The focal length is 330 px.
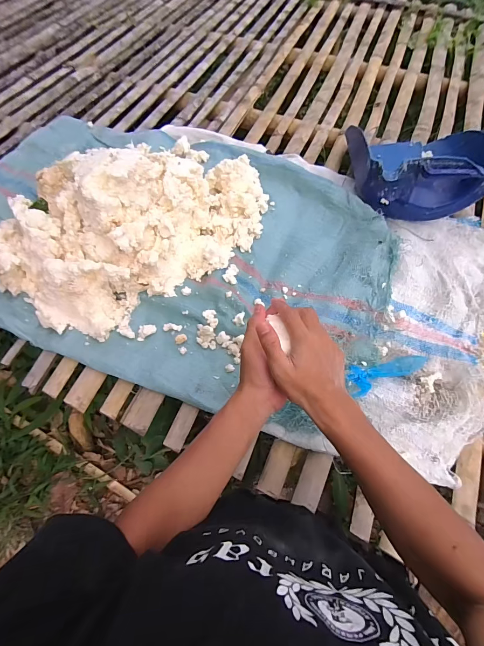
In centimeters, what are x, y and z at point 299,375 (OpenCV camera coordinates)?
(6.9, 6.4, 39.2)

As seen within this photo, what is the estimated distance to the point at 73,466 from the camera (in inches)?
51.52

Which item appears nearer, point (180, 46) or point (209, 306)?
point (209, 306)

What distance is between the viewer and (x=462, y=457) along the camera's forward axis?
545 millimetres

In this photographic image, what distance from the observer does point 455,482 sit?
20.04 inches

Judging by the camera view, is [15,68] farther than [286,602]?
Yes

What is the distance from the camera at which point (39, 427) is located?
4.421ft

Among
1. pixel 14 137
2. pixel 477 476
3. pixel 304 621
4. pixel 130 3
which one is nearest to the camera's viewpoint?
pixel 304 621

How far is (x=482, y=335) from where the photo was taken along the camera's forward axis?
0.64m

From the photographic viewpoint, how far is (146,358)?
635 mm

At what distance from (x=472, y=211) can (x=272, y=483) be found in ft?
2.61

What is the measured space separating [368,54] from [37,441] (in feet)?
6.29

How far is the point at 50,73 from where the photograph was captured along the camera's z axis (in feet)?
3.79

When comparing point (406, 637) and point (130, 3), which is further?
point (130, 3)

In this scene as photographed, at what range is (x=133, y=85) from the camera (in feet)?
3.72

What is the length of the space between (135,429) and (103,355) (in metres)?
0.16

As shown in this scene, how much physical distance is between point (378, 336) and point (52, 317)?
0.65 m

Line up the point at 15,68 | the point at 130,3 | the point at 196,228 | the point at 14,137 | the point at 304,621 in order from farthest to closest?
the point at 130,3, the point at 15,68, the point at 14,137, the point at 196,228, the point at 304,621

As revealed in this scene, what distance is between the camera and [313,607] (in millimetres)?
223

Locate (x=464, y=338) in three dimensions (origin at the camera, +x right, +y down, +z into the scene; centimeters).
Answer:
(42.9, 3.2, 63.4)

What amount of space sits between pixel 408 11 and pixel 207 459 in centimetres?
176.0

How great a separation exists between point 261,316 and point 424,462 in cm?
37.9

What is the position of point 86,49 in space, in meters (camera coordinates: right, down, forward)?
(-0.551, -0.963, 1.225)
